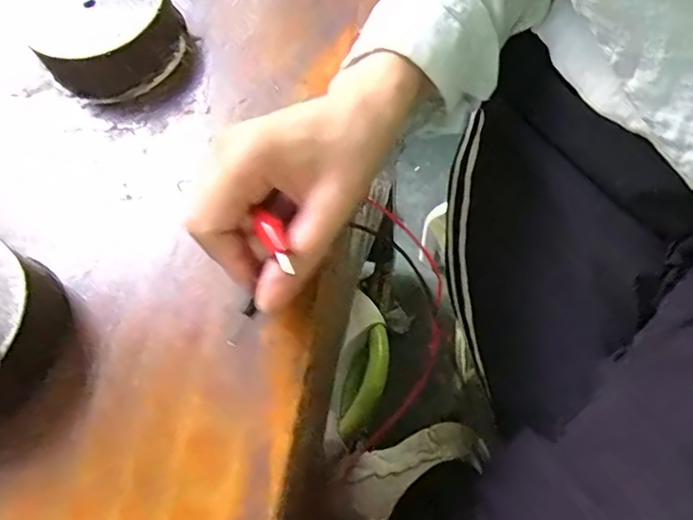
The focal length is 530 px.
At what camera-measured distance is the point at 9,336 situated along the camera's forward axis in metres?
0.25

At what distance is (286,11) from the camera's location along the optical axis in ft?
1.23

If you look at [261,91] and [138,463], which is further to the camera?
[261,91]

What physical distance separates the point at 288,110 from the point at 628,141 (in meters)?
0.23

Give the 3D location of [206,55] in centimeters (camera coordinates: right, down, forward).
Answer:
(-9.4, -13.8, 35.7)

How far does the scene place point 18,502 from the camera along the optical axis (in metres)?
0.26

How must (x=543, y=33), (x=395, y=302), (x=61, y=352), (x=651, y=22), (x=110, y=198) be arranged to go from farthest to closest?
1. (x=395, y=302)
2. (x=543, y=33)
3. (x=110, y=198)
4. (x=61, y=352)
5. (x=651, y=22)

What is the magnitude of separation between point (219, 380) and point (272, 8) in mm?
262

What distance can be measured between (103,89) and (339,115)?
0.602 ft

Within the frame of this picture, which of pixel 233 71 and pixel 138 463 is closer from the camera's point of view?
pixel 138 463

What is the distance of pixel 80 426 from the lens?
270mm

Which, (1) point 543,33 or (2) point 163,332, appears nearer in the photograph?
(2) point 163,332

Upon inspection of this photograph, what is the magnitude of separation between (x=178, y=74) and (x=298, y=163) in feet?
0.55

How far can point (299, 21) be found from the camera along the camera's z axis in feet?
1.22

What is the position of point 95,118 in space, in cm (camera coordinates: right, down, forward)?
(-16.3, -9.2, 34.6)

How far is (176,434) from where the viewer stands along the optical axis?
26.7 cm

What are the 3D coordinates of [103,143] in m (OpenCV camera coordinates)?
(-0.152, -0.073, 0.334)

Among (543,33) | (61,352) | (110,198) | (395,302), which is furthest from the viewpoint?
(395,302)

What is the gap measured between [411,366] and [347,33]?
665 millimetres

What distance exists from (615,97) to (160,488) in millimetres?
337

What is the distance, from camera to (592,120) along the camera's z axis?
355 millimetres

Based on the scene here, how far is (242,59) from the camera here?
13.97 inches

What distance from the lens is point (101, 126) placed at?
342mm
